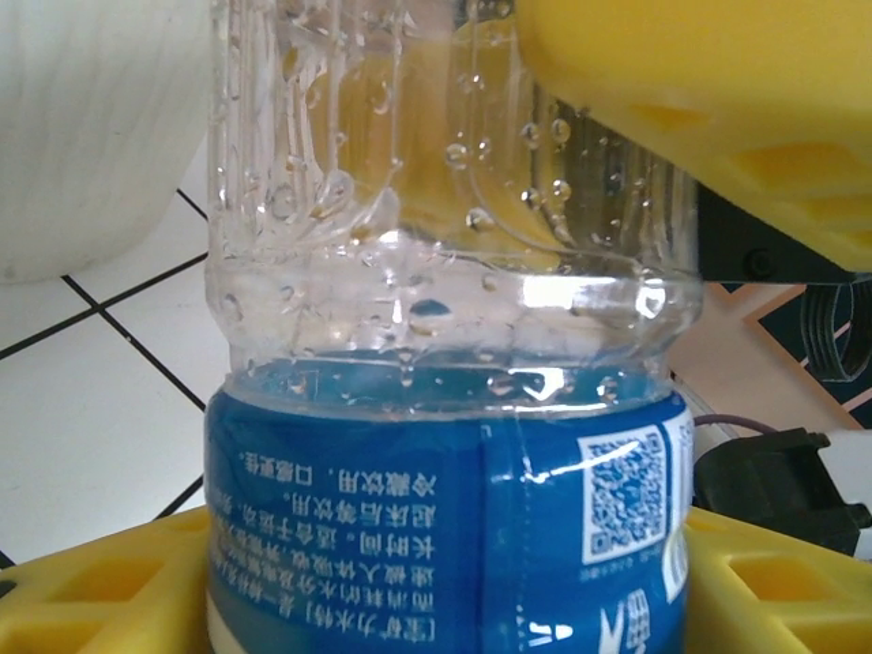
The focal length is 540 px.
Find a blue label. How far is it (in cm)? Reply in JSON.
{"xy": [504, 534], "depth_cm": 5.0}
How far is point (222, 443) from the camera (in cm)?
6.1
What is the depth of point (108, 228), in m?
0.263
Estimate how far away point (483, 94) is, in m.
0.064
